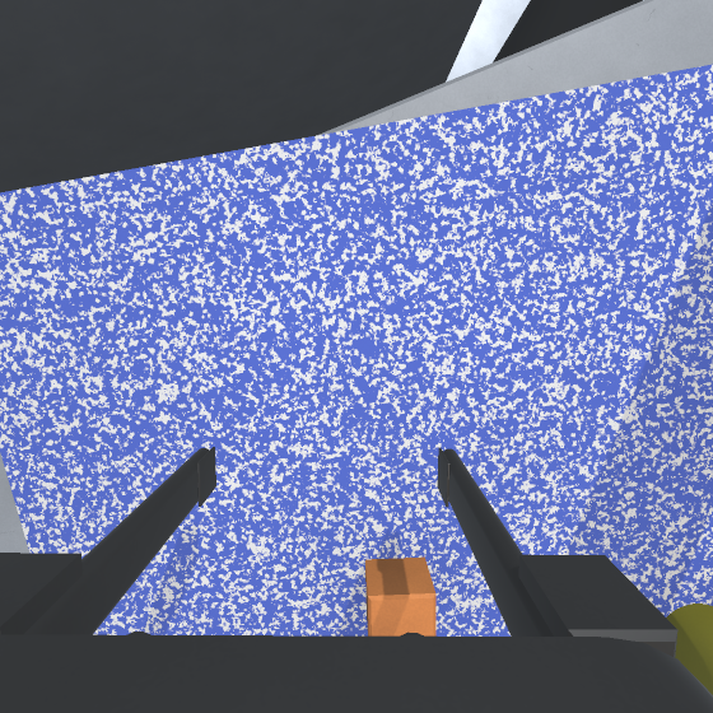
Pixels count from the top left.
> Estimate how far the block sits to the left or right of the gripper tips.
It's 0.025 metres right.
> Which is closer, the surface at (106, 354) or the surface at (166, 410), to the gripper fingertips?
My pick is the surface at (166, 410).
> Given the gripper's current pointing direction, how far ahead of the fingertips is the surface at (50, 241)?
0.021 metres along the approach axis.
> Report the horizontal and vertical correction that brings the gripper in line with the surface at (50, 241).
Just 0.101 metres left and 0.077 metres up.
